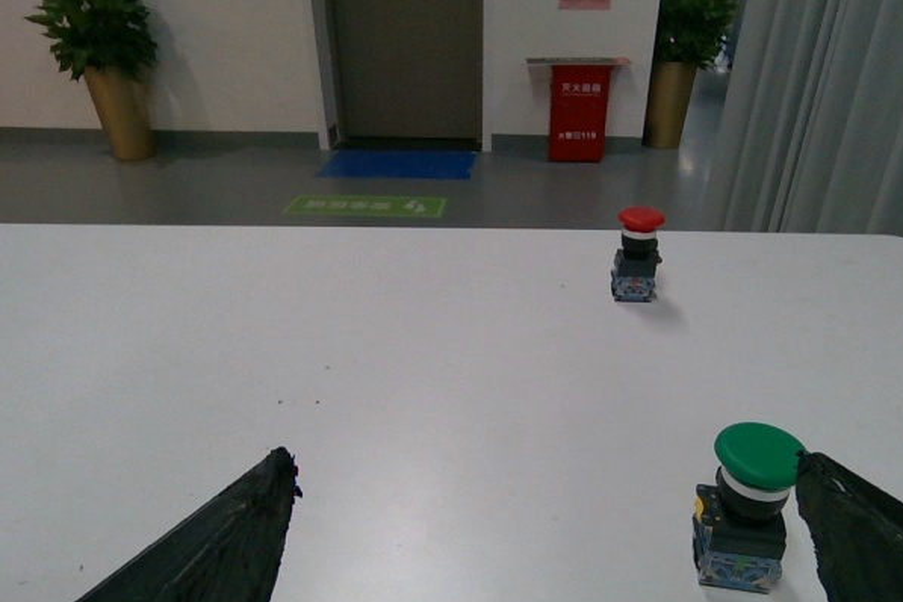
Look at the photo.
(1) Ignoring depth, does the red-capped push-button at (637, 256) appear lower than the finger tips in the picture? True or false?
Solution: false
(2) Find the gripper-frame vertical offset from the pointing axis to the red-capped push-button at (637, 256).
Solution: down: 124 millimetres
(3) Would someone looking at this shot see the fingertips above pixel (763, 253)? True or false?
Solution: false
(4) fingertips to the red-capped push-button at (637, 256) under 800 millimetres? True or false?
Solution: true
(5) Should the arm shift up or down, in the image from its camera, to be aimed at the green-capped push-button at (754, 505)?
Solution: down
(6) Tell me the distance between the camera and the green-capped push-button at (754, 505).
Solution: 239 millimetres
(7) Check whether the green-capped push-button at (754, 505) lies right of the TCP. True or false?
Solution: true
